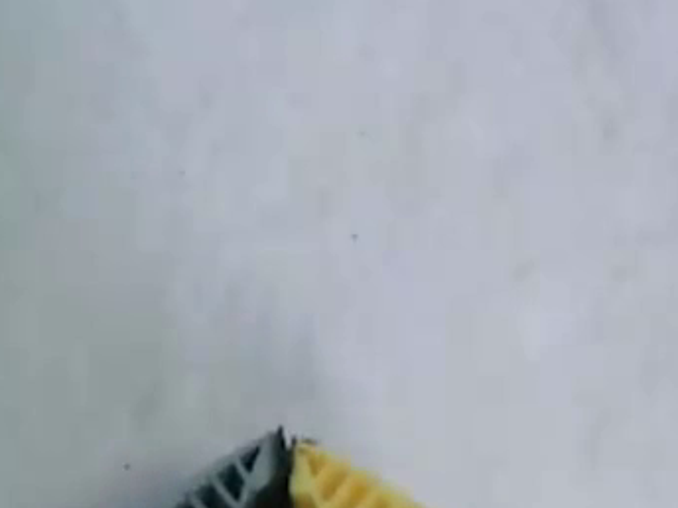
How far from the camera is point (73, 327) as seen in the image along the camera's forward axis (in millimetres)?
148

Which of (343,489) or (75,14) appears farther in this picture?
(75,14)

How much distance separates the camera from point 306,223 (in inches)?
5.86

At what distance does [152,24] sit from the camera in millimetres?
159

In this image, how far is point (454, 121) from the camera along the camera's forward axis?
0.150 metres

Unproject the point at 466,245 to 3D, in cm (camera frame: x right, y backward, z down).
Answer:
(2.1, -14.6, -0.1)

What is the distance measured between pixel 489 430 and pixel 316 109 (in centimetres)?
6.1

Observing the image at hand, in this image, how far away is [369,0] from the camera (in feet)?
0.511

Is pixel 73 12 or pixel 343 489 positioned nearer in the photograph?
pixel 343 489

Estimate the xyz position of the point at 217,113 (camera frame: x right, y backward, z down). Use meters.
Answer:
(-0.021, -0.154, -0.024)

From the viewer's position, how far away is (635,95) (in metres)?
0.148

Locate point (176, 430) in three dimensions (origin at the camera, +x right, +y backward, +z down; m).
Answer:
(-0.026, -0.143, 0.029)

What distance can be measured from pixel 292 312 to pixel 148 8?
6.0cm

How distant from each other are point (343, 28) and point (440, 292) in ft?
0.159

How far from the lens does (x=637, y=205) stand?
0.145 metres

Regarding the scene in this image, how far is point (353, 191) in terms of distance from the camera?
0.149 metres

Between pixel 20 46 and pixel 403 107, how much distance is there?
0.068 metres

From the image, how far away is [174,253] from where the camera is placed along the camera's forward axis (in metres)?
0.150

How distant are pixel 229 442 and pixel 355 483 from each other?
3.5cm
